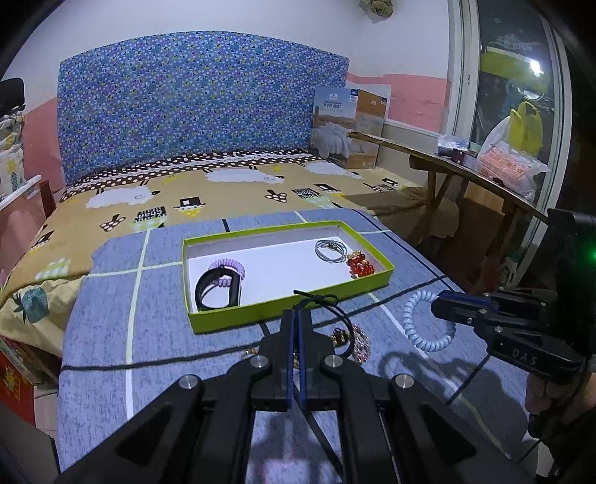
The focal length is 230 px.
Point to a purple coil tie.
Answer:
[238,268]

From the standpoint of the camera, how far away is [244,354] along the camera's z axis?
209mm

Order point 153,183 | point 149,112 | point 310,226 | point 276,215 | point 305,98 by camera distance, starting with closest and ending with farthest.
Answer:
point 310,226 → point 276,215 → point 153,183 → point 149,112 → point 305,98

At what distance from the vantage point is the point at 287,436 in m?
0.144

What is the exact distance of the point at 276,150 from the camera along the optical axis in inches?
55.06

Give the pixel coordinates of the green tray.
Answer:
(287, 309)

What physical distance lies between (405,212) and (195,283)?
790 millimetres

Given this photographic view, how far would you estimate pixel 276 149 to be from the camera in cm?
142.6

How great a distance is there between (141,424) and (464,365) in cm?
31.3

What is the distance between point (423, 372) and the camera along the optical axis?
20.0 cm

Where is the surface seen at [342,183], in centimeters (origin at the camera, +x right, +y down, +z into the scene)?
(22.3, -33.7, 101.0)

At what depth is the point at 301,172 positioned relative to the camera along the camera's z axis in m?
1.096

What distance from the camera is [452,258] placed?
110.8 centimetres

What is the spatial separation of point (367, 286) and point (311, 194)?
58.3cm

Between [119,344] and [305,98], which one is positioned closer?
[119,344]

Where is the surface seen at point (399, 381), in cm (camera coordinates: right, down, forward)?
(3.6, 4.3, 6.5)

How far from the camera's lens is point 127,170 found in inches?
37.80

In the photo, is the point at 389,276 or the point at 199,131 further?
the point at 199,131

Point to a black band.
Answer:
(218,292)

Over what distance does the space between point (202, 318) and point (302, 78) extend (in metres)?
1.592
